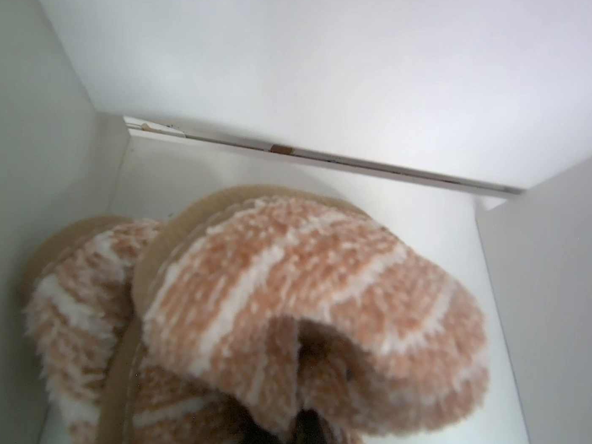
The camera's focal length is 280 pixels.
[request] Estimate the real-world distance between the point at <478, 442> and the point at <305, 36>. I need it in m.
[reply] 0.147 metres.
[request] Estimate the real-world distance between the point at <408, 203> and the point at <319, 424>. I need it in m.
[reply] 0.101 metres.
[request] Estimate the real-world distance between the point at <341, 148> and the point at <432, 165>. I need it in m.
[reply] 0.038 metres.
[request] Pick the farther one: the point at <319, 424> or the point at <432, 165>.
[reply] The point at <432, 165>.
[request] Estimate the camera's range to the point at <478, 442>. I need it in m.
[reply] 0.113 metres.
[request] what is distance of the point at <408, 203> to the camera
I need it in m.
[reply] 0.139 metres.
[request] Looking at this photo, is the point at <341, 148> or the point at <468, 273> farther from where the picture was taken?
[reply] The point at <468, 273>.
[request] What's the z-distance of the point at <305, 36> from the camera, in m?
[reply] 0.068 metres.
